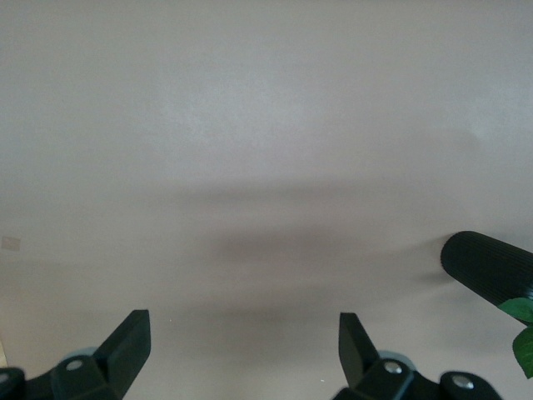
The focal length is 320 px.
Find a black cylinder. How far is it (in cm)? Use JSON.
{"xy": [495, 268], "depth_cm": 47.0}
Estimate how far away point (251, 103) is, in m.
0.535
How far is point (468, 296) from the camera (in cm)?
62.0
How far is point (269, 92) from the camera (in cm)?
53.4
